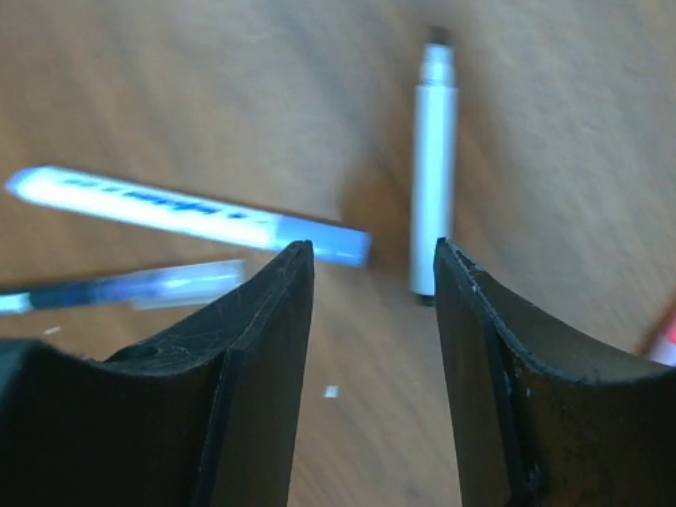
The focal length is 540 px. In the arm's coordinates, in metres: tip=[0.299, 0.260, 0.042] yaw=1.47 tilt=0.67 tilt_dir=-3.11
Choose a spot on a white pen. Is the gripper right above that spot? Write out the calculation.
White pen: at (437, 93)
Spot straight below the gripper: (382, 221)
Error right in the image ≈ 0.017 m
Error up in the image ≈ 0.043 m
Image right, in the arm's axes = (cos(yaw), sin(yaw)) = (cos(1.47), sin(1.47)) = (0.101, 0.995)
Image up, in the arm's axes = (-sin(yaw), cos(yaw)) = (-0.995, 0.101)
Move = error right * image right + error up * image up = 0.017 * (0.101, 0.995) + 0.043 * (-0.995, 0.101) = (-0.041, 0.021) m
Target = tip + move = (0.299, 0.260) + (-0.041, 0.021) = (0.258, 0.281) m
Length of the move = sqrt((-0.041)^2 + 0.021^2) = 0.046 m
Lined up (within 0.02 m)? 0.046 >= 0.02, so no
